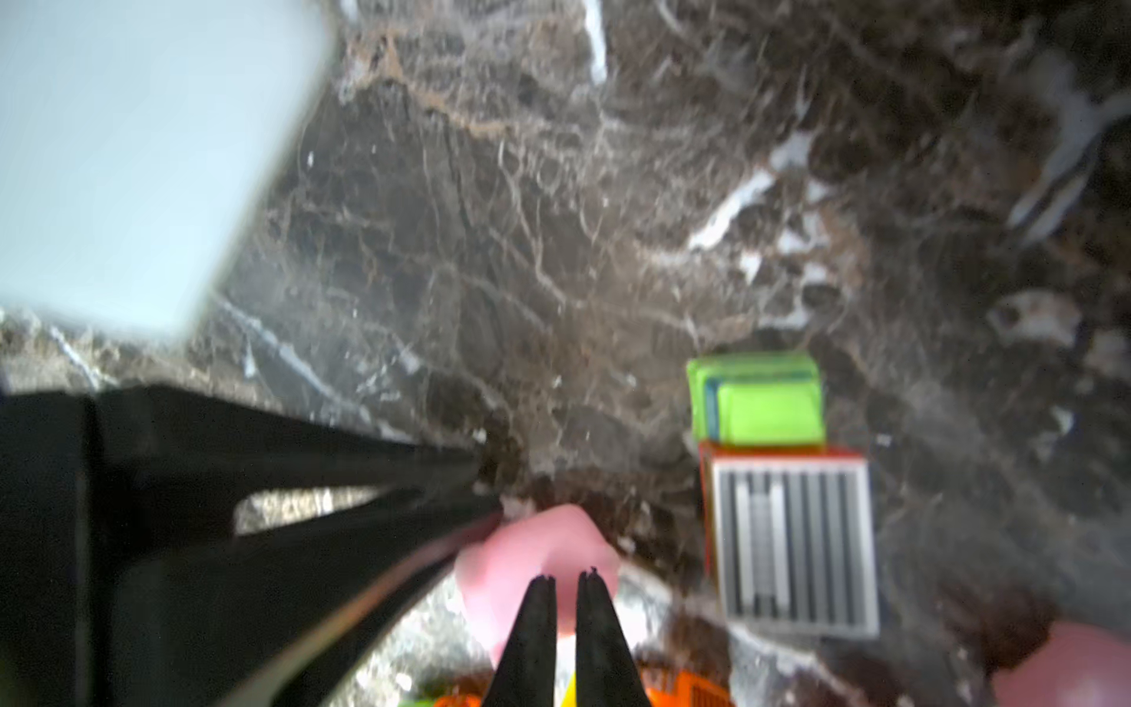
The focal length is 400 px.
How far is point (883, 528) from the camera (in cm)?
10.0
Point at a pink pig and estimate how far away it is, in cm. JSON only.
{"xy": [555, 543], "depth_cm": 9.8}
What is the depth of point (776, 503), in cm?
7.3
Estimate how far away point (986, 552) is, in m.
0.095
